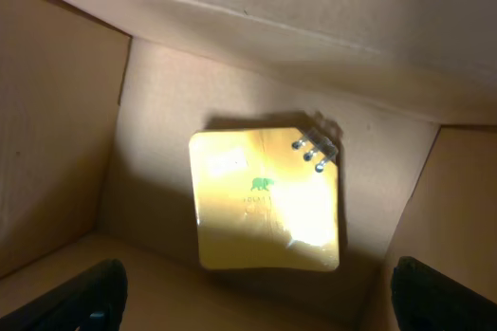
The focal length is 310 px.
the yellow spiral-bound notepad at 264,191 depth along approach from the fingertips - 79 mm.
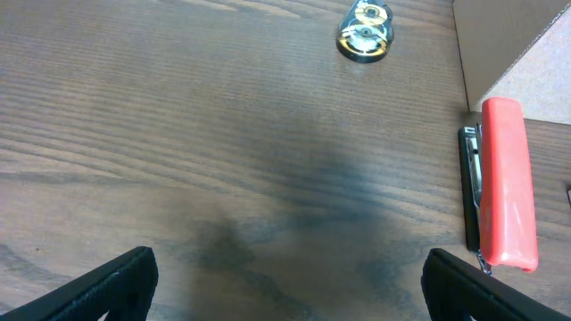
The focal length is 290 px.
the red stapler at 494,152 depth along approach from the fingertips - 79 mm.
